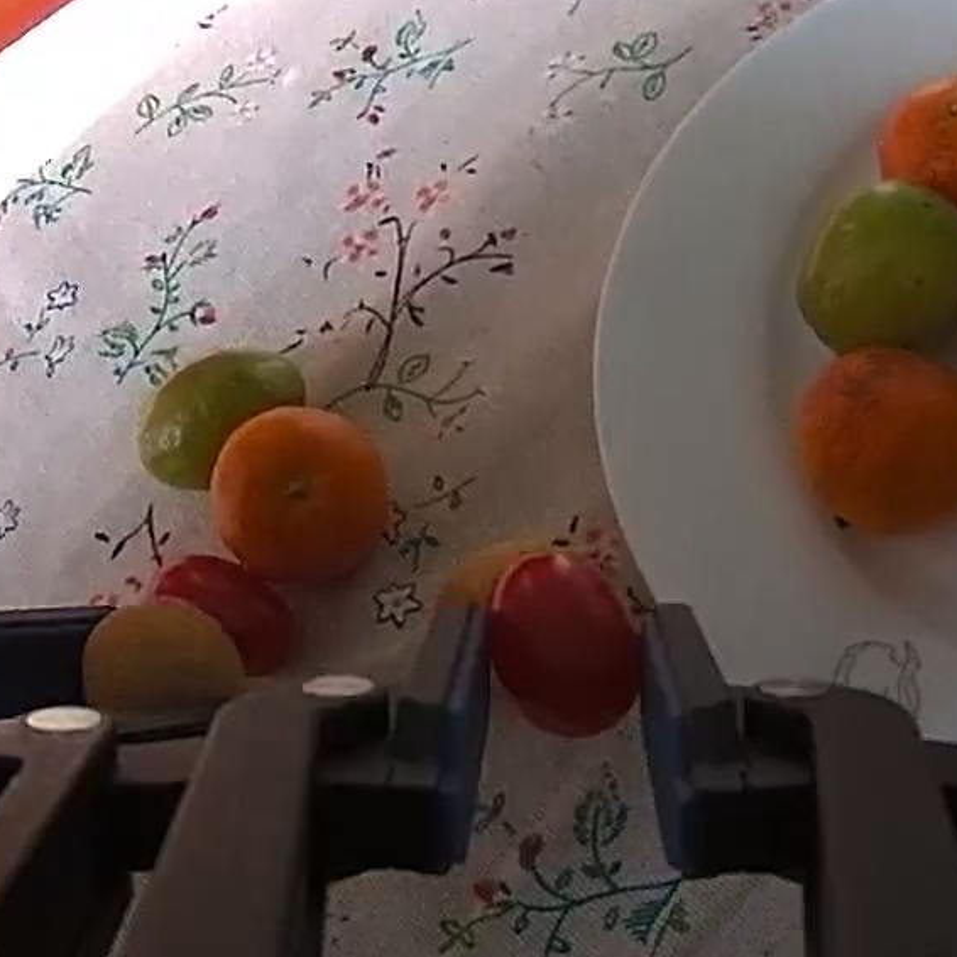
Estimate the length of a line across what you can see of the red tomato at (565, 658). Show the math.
True size ≈ 2.1 cm
Edge pixels: (550, 553), (577, 738)
Apparent size = √((577 − 550)² + (738 − 553)²) = 187 px
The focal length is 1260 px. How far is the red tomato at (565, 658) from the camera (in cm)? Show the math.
Distance = focal length × true size / apparent size = 1260 × 2.1 / 187 = 14.1 cm
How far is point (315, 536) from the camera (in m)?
0.218
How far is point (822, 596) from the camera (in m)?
0.192
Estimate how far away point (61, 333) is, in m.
0.296
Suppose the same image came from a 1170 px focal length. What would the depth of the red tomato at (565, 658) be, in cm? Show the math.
Distance = focal length × true size / apparent size = 1170 × 2.1 / 187 = 13.1 cm
